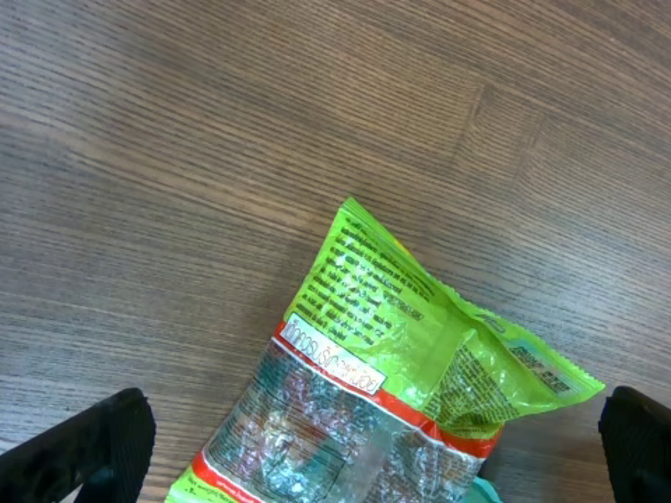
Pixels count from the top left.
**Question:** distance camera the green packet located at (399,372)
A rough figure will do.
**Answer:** 19 centimeters

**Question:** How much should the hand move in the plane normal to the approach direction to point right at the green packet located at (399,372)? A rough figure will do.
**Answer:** Right by 1 centimeter, down by 6 centimeters

